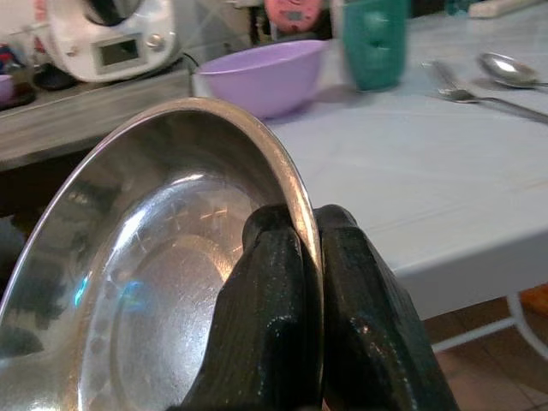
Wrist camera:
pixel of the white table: <412, 197>
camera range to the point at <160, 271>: 156 millimeters
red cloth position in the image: no red cloth in this image
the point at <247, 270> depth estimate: 67 millimeters
